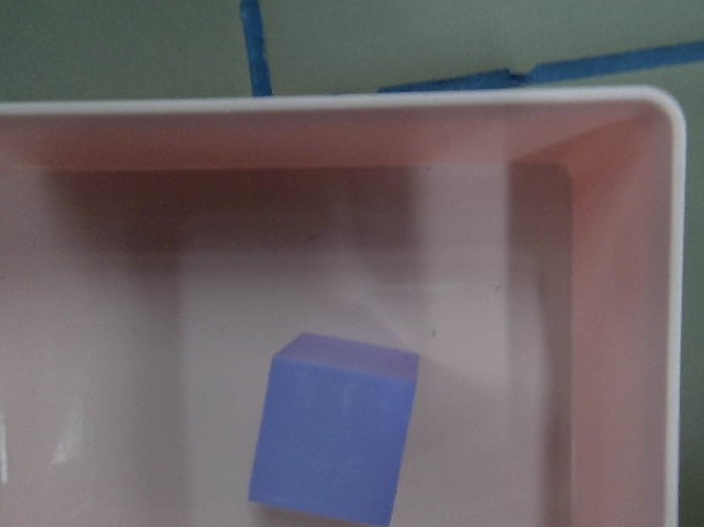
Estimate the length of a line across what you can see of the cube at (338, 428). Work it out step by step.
Physical size ≈ 5.9 cm
Endpoints: (263, 415), (404, 440)
Size in the image = √((404 − 263)² + (440 − 415)²) = 143 px
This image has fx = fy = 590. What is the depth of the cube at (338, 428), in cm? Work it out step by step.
Depth = focal length × physical size / size in the image = 590 × 5.9 / 143 = 24.3 cm
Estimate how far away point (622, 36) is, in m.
0.294
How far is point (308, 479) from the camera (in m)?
0.243
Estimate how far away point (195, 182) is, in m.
0.301
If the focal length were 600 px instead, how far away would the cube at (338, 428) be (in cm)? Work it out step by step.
Depth = focal length × physical size / size in the image = 600 × 5.9 / 143 = 24.8 cm
